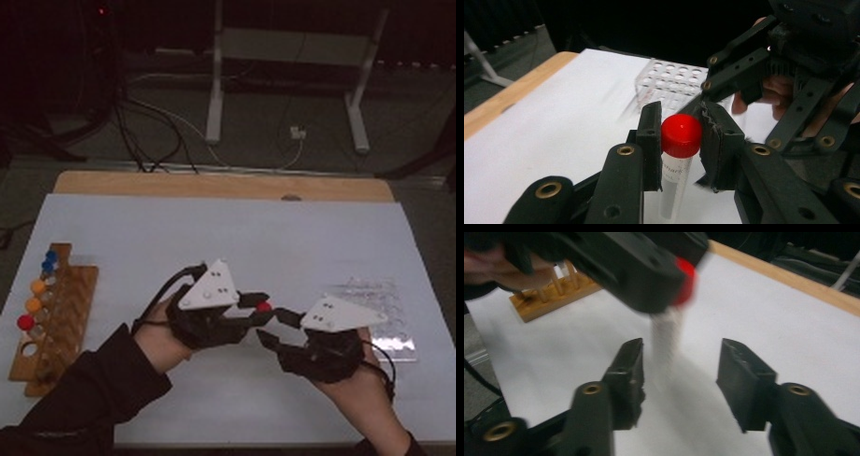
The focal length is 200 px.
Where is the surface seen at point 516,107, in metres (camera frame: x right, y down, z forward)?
(-0.290, -0.011, 0.402)

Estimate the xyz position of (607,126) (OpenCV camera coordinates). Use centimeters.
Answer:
(-9.7, 2.5, 36.0)

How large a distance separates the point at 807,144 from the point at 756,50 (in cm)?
7.3

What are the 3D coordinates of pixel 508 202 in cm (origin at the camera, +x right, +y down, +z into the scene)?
(-20.3, 12.0, 26.6)

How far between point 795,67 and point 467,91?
1989 millimetres

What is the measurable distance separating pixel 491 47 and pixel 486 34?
12.4 centimetres

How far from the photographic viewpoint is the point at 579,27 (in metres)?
1.344

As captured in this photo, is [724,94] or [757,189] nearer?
[757,189]

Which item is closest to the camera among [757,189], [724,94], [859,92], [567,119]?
[757,189]

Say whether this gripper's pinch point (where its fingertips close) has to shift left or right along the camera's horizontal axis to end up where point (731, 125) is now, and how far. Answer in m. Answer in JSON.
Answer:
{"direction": "right", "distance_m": 0.019}

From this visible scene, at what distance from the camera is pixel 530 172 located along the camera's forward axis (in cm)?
29.8

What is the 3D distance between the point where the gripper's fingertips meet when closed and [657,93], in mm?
252

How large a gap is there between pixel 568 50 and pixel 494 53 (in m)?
1.017

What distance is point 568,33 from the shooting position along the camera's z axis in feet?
4.394

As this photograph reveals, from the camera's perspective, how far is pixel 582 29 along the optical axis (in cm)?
135.9

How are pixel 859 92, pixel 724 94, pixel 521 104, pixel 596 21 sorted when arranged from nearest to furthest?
1. pixel 859 92
2. pixel 724 94
3. pixel 521 104
4. pixel 596 21

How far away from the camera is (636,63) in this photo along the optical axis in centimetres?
51.1

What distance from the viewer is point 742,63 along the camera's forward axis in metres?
0.146

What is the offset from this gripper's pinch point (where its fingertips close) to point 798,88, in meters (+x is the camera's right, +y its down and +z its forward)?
(0.079, -0.022, 0.016)

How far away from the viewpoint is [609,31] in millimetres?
1240

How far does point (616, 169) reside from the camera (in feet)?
0.207

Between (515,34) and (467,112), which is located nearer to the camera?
(467,112)

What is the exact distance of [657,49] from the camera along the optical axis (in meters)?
1.115

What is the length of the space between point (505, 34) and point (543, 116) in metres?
2.153

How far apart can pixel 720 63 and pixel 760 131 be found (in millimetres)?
231

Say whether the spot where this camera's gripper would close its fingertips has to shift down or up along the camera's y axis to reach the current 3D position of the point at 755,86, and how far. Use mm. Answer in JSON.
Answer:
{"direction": "up", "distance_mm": 29}

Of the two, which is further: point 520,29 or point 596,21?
point 520,29
